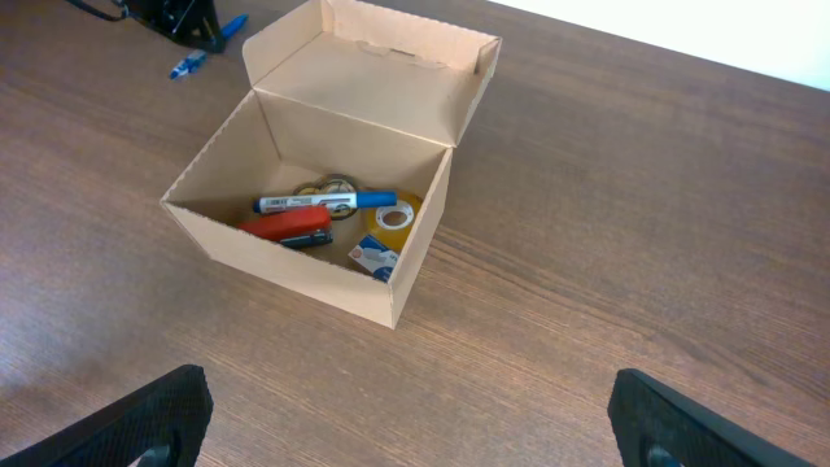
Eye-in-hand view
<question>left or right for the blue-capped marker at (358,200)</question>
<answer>left</answer>
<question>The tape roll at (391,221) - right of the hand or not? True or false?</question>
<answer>false</answer>
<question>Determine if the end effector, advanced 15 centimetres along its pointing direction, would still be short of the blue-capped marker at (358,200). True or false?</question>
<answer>true</answer>
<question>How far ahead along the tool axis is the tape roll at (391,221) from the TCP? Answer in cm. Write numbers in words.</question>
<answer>thirty-one centimetres</answer>
